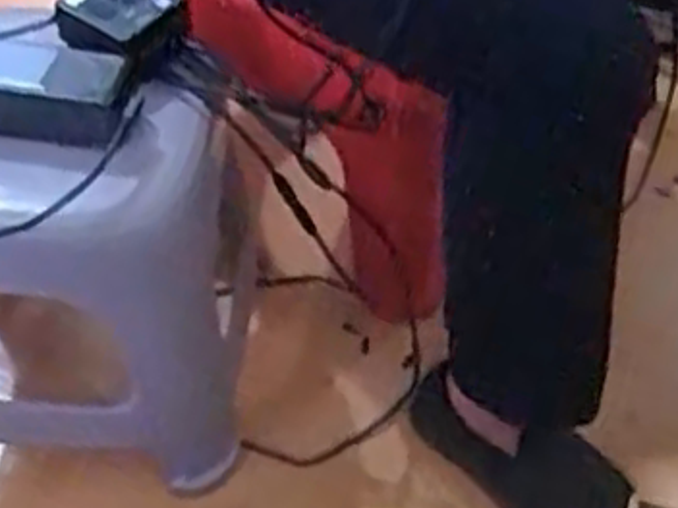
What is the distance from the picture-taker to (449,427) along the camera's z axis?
42.45 inches

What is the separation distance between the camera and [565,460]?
3.413 ft

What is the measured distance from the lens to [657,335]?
1.163 metres

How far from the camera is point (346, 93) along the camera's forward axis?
3.374 ft

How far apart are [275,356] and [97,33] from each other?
369 millimetres

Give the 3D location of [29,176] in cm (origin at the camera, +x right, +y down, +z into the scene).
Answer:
(-24.0, -6.0, 93.8)

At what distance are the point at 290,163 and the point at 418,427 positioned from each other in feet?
0.889

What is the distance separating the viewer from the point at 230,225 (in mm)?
1189

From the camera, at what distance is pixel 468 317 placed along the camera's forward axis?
1.014 meters

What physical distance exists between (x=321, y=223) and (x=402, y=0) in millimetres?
213

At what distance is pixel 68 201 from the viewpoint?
93.1 cm

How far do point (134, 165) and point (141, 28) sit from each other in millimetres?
129

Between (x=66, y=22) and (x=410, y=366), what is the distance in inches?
17.19

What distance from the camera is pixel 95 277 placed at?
94.4 centimetres

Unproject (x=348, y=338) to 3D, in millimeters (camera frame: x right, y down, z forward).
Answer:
(10, 84, 1186)

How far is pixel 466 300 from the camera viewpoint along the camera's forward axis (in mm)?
1017

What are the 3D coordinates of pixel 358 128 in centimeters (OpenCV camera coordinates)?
(1.7, -10.8, 103.7)
